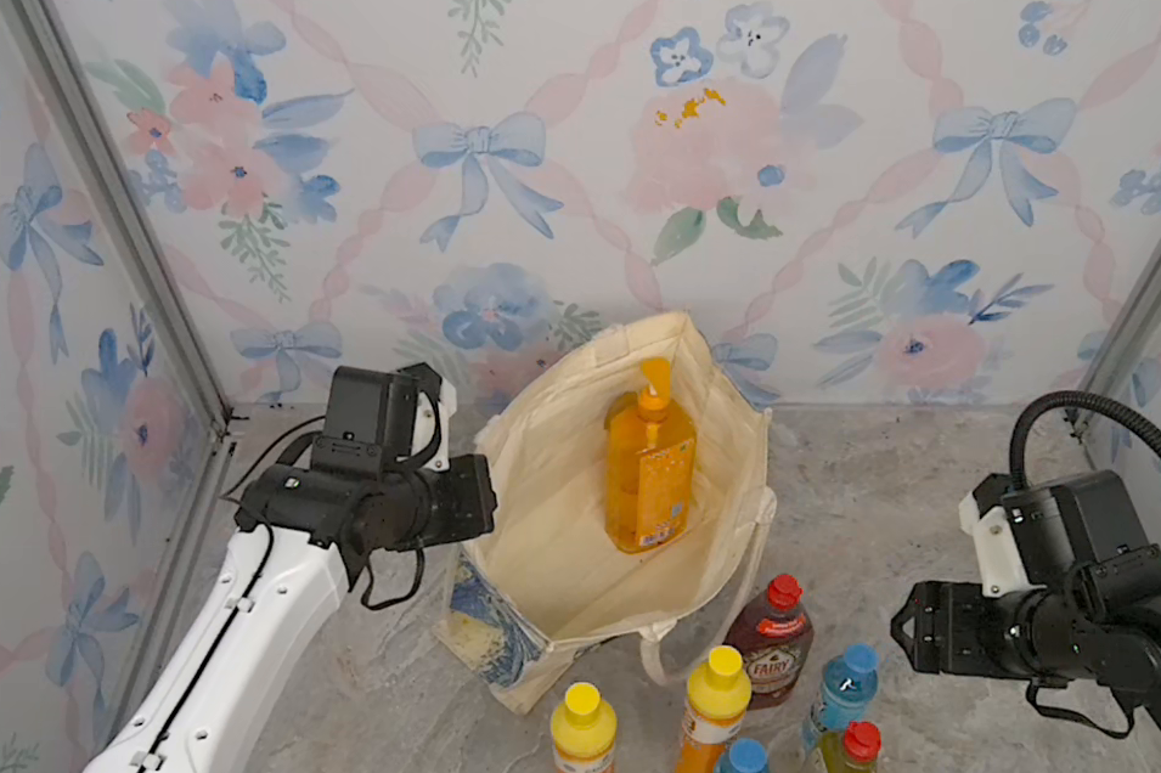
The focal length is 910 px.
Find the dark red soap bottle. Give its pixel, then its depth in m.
(772, 636), 0.855 m
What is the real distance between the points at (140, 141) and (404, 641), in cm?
60.5
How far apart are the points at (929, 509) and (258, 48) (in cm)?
91.4
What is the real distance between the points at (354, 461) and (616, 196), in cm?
55.9
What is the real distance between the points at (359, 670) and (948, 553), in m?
0.701
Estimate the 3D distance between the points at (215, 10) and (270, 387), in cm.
49.1
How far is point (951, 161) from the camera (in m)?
0.999
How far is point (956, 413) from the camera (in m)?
1.244
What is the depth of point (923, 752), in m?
0.934
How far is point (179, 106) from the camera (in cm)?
94.0
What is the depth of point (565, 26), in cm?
89.5
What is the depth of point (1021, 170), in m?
1.007
